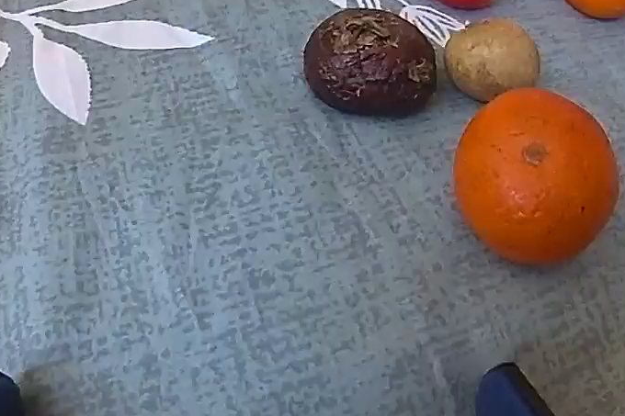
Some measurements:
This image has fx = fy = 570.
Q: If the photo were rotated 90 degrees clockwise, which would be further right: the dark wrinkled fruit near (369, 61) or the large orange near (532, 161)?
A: the dark wrinkled fruit
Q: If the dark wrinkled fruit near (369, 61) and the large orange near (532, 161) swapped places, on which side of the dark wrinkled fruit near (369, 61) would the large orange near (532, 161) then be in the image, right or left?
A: left
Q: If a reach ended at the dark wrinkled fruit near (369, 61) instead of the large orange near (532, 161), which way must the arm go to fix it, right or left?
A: right
